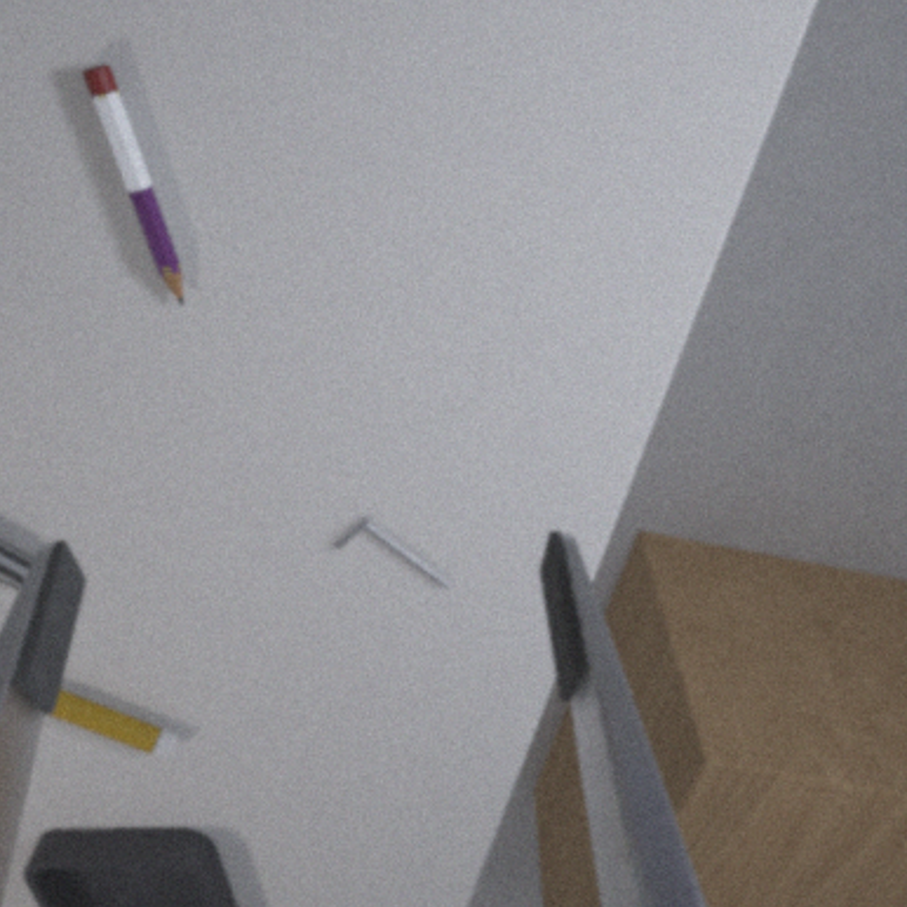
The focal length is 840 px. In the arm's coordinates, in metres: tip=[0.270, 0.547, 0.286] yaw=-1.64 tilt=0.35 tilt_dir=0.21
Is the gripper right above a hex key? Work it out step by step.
Hex key: pixel (391, 543)
Where the gripper would land: (405, 175)
Error right in the image ≈ -0.006 m
Error up in the image ≈ -0.184 m
Image right, in the arm's axes = (cos(yaw), sin(yaw)) = (cos(-1.64), sin(-1.64)) = (-0.069, -0.998)
Image up, in the arm's axes = (-sin(yaw), cos(yaw)) = (0.998, -0.069)
Move = error right * image right + error up * image up = -0.006 * (-0.069, -0.998) + (-0.184) * (0.998, -0.069) = (-0.183, 0.019) m
Goal = tip + move = (0.270, 0.547) + (-0.183, 0.019) = (0.087, 0.566) m
Length of the move = sqrt((-0.183)^2 + 0.019^2) = 0.184 m
Lined up (within 0.02 m)? 0.184 >= 0.02, so no
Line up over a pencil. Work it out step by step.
Pencil: pixel (135, 175)
Where the gripper would land: (405, 175)
Error right in the image ≈ -0.107 m
Error up in the image ≈ 0.001 m
Image right, in the arm's axes = (cos(yaw), sin(yaw)) = (cos(-1.64), sin(-1.64)) = (-0.069, -0.998)
Image up, in the arm's axes = (-sin(yaw), cos(yaw)) = (0.998, -0.069)
Move = error right * image right + error up * image up = -0.107 * (-0.069, -0.998) + 0.001 * (0.998, -0.069) = (0.008, 0.107) m
Goal = tip + move = (0.270, 0.547) + (0.008, 0.107) = (0.278, 0.654) m
Length of the move = sqrt(0.008^2 + 0.107^2) = 0.107 m
Already lined up (within 0.02 m)? 0.107 >= 0.02, so no
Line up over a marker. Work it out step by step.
Marker: pixel (113, 724)
Where the gripper would land: (405, 175)
Error right in the image ≈ -0.169 m
Error up in the image ≈ -0.320 m
Image right, in the arm's axes = (cos(yaw), sin(yaw)) = (cos(-1.64), sin(-1.64)) = (-0.069, -0.998)
Image up, in the arm's axes = (-sin(yaw), cos(yaw)) = (0.998, -0.069)
Move = error right * image right + error up * image up = -0.169 * (-0.069, -0.998) + (-0.320) * (0.998, -0.069) = (-0.308, 0.191) m
Goal = tip + move = (0.270, 0.547) + (-0.308, 0.191) = (-0.038, 0.738) m
Length of the move = sqrt((-0.308)^2 + 0.191^2) = 0.362 m
Already lined up (within 0.02 m)? 0.362 >= 0.02, so no
